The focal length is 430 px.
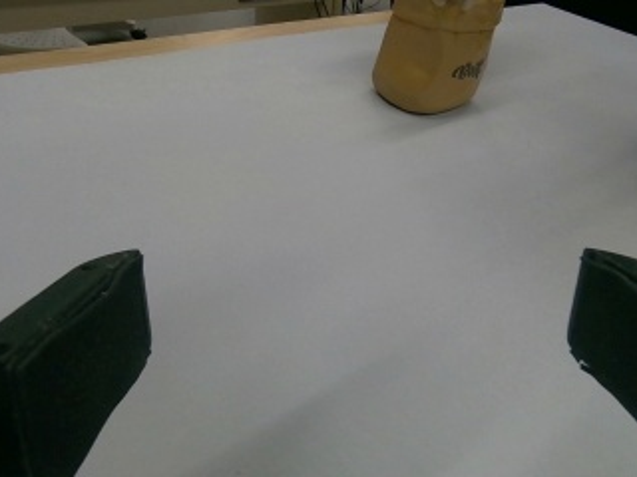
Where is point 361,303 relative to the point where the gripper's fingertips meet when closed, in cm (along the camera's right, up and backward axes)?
(1.0, -2.0, -7.3)

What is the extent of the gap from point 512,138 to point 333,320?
213 millimetres

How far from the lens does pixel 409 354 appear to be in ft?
0.557

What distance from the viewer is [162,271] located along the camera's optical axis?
0.190 meters

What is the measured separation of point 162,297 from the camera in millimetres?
179

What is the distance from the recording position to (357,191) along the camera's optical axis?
24.6 centimetres

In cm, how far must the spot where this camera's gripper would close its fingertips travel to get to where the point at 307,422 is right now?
6.5

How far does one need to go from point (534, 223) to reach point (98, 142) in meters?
0.258

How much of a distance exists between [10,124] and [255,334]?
0.221 m

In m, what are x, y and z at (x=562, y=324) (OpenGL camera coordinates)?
(0.106, -0.038, -0.187)

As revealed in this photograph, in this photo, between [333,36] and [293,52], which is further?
[333,36]

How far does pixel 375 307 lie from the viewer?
18.6 centimetres

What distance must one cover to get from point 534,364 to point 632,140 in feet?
0.805

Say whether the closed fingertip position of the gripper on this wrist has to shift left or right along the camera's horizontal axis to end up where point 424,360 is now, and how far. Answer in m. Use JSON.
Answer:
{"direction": "right", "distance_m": 0.033}

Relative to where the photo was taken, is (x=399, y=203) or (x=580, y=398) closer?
(x=580, y=398)

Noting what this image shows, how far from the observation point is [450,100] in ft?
1.038

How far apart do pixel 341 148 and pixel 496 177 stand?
9.8 centimetres

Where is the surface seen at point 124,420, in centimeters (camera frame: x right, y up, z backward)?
(-6.4, -6.0, -14.1)

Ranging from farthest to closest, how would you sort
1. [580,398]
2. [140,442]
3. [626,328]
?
[580,398], [140,442], [626,328]

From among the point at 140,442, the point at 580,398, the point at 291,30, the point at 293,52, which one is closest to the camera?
the point at 140,442

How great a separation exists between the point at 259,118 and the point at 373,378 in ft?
0.661

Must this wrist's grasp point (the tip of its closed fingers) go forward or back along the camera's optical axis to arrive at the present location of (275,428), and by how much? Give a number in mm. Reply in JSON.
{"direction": "forward", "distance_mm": 30}

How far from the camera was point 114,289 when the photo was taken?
0.242 ft

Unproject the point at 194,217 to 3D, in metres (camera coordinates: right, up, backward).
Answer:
(-0.063, 0.011, -0.218)

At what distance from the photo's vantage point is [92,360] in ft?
0.223

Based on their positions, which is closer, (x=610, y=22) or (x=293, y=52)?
(x=293, y=52)

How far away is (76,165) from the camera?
0.240 metres
